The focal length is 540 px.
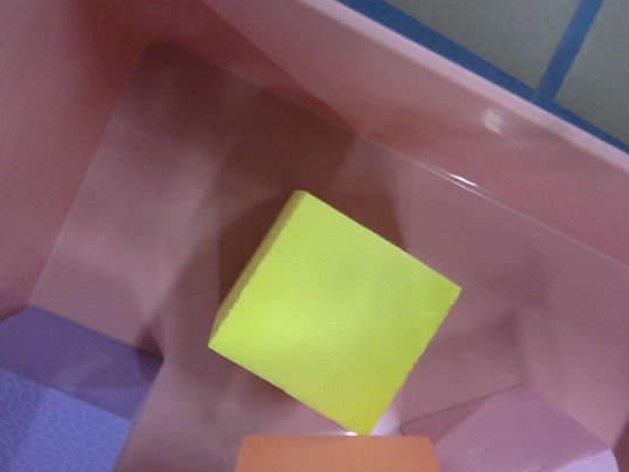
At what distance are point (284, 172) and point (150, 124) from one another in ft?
0.198

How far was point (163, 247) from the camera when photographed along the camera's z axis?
0.233 meters

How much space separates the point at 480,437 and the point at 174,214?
0.160m

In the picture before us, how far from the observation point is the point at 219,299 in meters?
0.238

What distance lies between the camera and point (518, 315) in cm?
25.2

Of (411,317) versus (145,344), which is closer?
(411,317)

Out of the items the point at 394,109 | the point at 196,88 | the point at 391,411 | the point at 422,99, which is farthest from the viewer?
the point at 391,411

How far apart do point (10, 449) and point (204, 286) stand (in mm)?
93

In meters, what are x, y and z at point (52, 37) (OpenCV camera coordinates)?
(-0.077, -0.058, 0.156)

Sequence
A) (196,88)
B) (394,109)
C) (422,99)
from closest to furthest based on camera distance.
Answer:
(422,99), (394,109), (196,88)

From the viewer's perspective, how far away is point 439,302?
0.184 meters

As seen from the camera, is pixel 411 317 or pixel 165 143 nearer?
pixel 411 317

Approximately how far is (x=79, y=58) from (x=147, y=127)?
0.172 feet

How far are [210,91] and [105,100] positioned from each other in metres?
0.043

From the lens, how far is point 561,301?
253 millimetres

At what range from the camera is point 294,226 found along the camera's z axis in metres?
0.176

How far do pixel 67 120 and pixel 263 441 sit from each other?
130 mm

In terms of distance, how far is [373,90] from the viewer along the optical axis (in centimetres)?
17.3

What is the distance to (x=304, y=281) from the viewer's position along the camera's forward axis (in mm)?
179

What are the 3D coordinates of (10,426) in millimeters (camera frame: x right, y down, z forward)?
(-101, 63, 177)

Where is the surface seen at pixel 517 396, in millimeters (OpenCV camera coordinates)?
(93, 74, 248)

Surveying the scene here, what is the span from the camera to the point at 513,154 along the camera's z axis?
0.174 m

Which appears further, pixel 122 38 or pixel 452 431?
pixel 452 431
